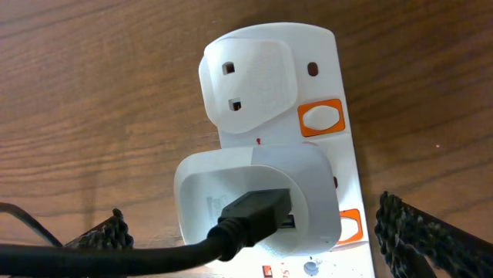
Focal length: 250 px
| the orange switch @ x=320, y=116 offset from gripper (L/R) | right 4 cm |
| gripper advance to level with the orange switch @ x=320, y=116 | 4 cm |
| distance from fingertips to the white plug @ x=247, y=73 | 7 cm |
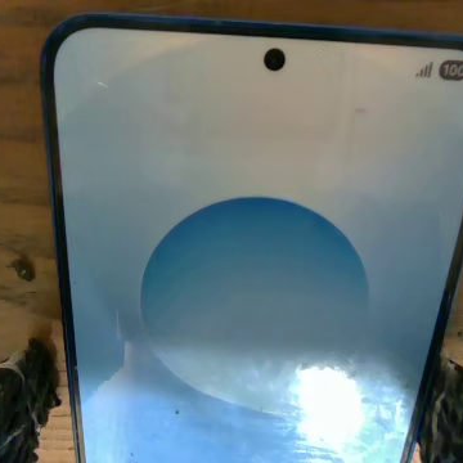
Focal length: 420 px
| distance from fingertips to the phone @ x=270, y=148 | 5 cm |
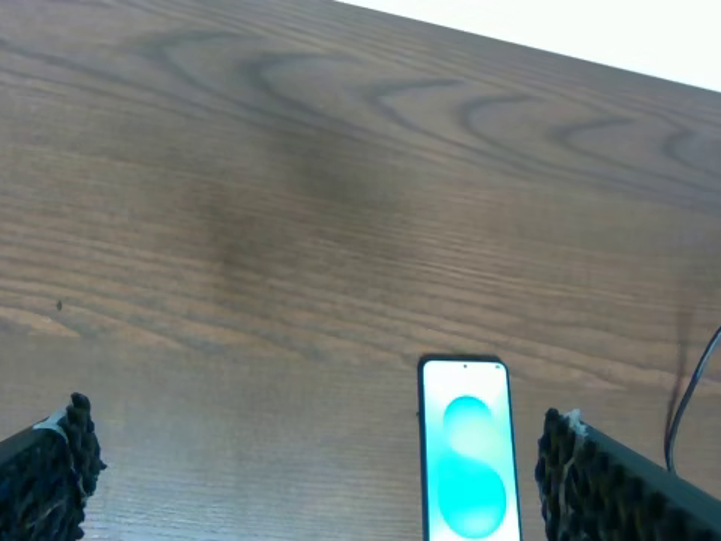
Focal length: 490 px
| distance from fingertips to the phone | 32 cm |
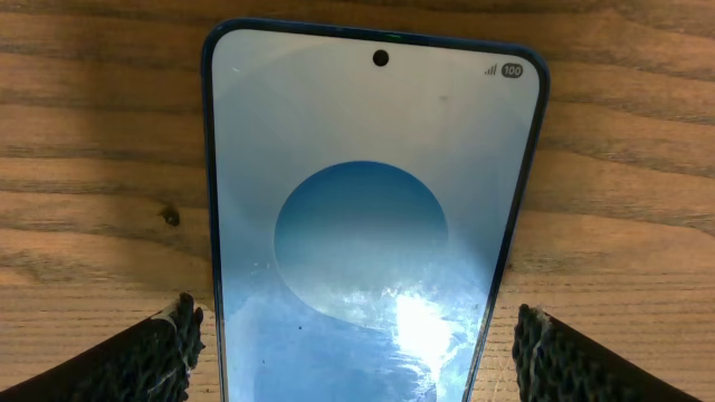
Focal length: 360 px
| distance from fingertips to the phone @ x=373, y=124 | 5 cm |
